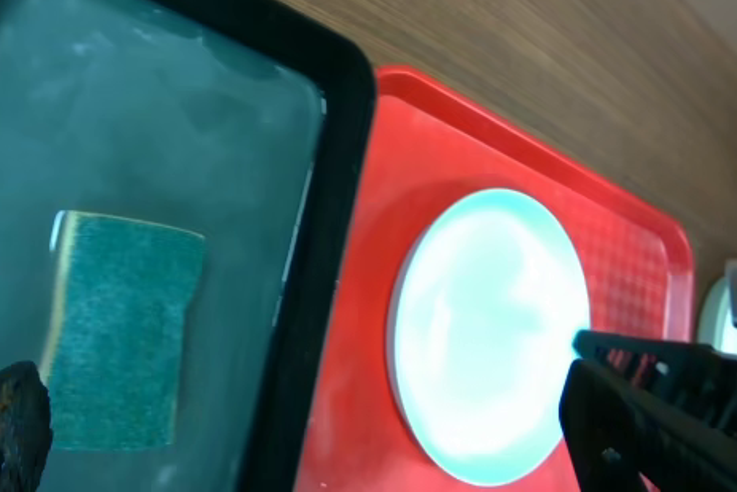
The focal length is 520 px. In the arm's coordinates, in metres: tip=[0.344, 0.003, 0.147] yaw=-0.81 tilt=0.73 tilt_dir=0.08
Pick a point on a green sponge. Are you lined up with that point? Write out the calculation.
Green sponge: at (121, 328)
Spot straight below the gripper: (142, 314)
Error right in the image ~ -0.008 m
Error up in the image ~ -0.005 m
Image right, in the arm's axes = (cos(yaw), sin(yaw)) = (cos(-0.81), sin(-0.81)) = (0.689, -0.724)
Image up, in the arm's axes = (-sin(yaw), cos(yaw)) = (0.724, 0.689)
Move = error right * image right + error up * image up = -0.008 * (0.689, -0.724) + (-0.005) * (0.724, 0.689) = (-0.009, 0.002) m
Target = tip + move = (0.344, 0.003) + (-0.009, 0.002) = (0.335, 0.005) m
Length of the move = sqrt((-0.009)**2 + 0.002**2) = 0.009 m
Lined up (within 0.02 m)? 0.009 < 0.02, so yes
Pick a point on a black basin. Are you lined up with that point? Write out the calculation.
Black basin: at (193, 109)
Spot straight below the gripper: (142, 314)
Error right in the image ~ 0.027 m
Error up in the image ~ 0.095 m
Image right, in the arm's axes = (cos(yaw), sin(yaw)) = (cos(-0.81), sin(-0.81)) = (0.689, -0.724)
Image up, in the arm's axes = (-sin(yaw), cos(yaw)) = (0.724, 0.689)
Move = error right * image right + error up * image up = 0.027 * (0.689, -0.724) + 0.095 * (0.724, 0.689) = (0.087, 0.046) m
Target = tip + move = (0.344, 0.003) + (0.087, 0.046) = (0.431, 0.049) m
Length of the move = sqrt(0.087**2 + 0.046**2) = 0.098 m
Lined up (within 0.02 m)? 0.098 >= 0.02, so no
